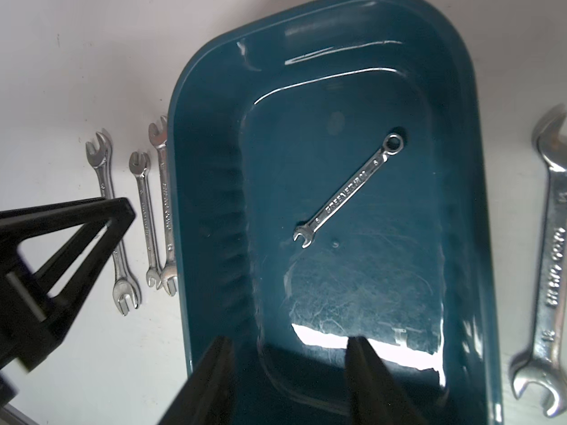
Measured against the claw, the small silver wrench at (157, 134) lies left.
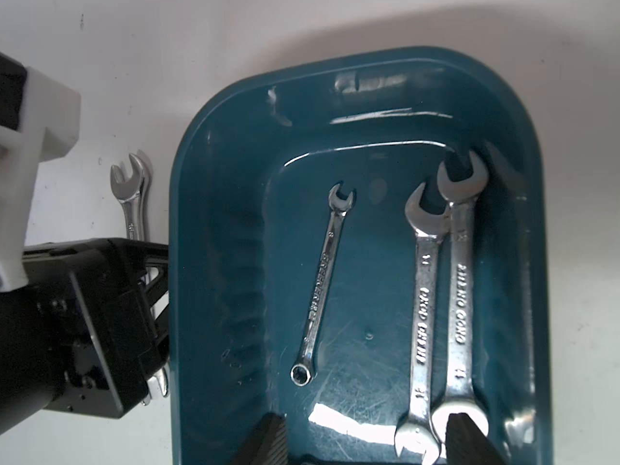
Measured against the claw, the table wrench at (459, 192) lies right.
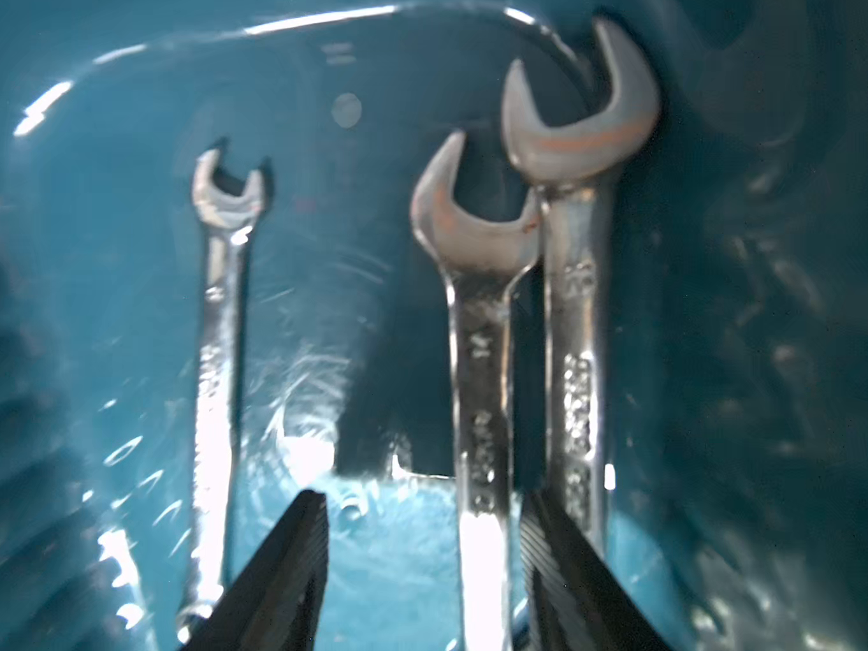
Measured against the claw, the small open-ended wrench at (484, 255) lies right.
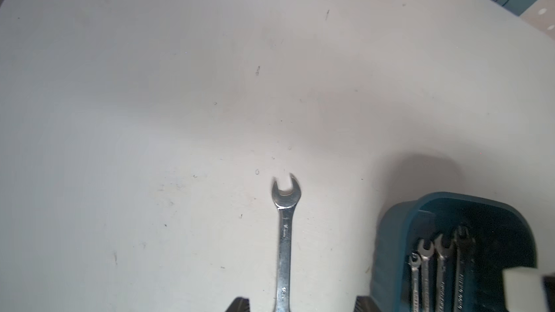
Measured against the claw, the small wrench at (444, 252) lies right.
